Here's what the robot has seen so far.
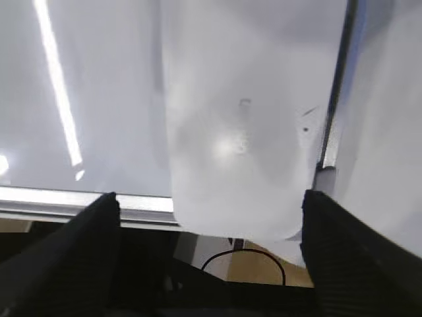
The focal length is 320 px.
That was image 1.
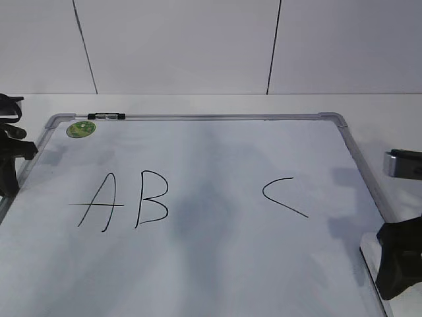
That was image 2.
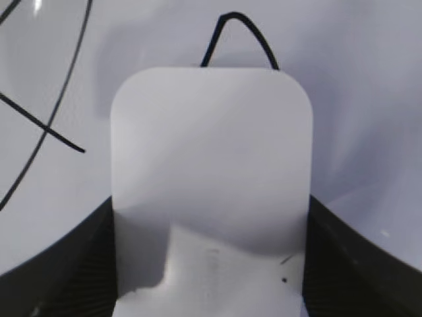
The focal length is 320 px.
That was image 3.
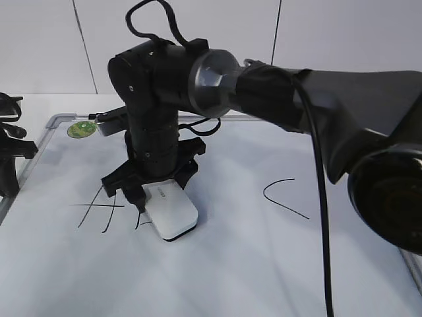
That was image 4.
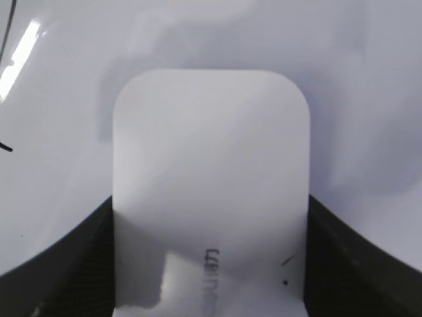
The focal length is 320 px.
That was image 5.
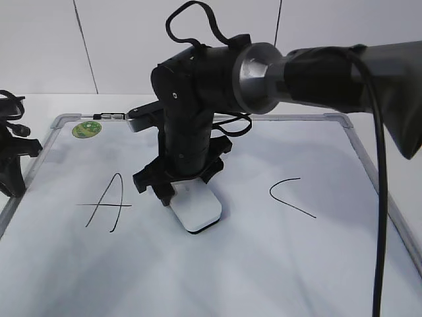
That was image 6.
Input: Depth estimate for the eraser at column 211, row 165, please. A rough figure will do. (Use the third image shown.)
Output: 99 mm
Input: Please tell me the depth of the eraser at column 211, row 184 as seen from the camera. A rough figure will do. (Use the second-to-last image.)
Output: 100 mm
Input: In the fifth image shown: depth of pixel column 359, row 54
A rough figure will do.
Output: 126 mm
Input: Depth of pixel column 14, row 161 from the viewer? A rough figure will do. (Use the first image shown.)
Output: 191 mm
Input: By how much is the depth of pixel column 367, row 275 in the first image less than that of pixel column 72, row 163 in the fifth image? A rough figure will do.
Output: 59 mm
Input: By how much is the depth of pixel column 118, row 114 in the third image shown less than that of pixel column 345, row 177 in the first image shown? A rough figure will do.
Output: 80 mm
